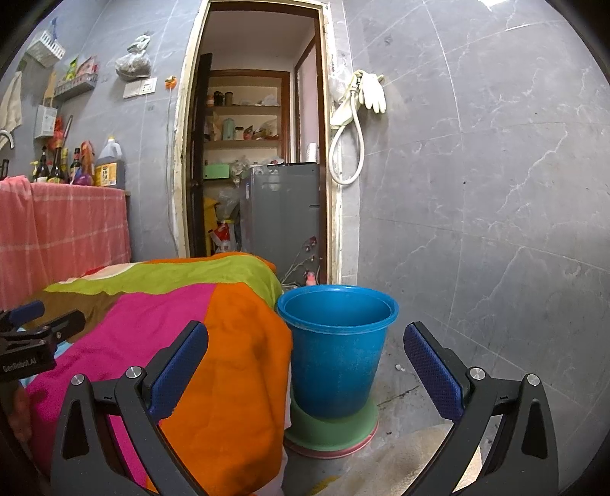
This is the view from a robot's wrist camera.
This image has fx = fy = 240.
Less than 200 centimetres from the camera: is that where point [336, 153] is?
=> yes
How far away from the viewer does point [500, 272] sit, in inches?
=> Around 17.3 inches.
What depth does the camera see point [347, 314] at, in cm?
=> The camera is 62.4 centimetres from point [347, 314].
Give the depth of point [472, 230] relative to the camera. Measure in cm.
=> 52.2 centimetres or so.
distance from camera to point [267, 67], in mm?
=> Somewhere near 1858 millimetres.
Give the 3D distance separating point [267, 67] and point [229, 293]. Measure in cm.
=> Looks like 254.2 centimetres.
